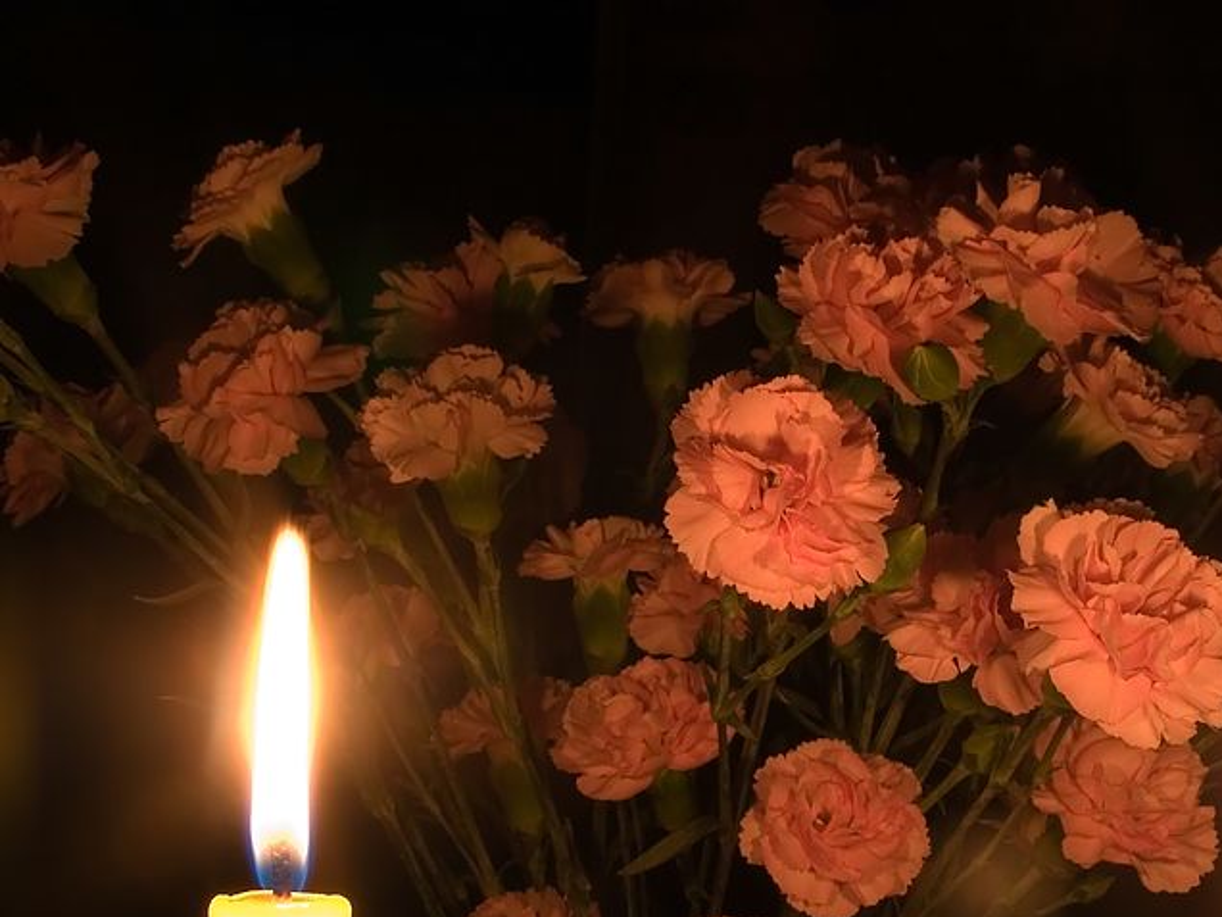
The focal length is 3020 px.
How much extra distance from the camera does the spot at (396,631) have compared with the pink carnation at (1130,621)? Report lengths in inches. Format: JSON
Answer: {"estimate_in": 4}
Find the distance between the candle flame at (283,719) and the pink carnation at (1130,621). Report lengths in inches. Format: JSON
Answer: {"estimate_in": 5}
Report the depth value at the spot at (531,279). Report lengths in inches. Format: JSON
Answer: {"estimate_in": 23}
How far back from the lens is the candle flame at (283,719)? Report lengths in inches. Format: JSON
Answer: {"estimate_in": 19}
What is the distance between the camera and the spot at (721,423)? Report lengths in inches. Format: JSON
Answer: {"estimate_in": 20}
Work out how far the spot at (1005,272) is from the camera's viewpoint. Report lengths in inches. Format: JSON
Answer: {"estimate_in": 20}
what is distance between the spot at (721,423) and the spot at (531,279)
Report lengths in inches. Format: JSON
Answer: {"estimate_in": 4}
